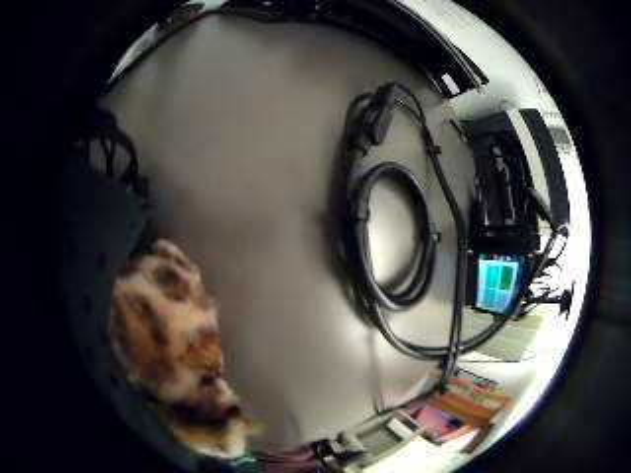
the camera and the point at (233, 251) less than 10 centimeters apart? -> yes
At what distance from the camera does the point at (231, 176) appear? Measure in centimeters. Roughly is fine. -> 6 centimeters
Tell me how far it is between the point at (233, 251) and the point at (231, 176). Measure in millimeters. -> 35 millimeters
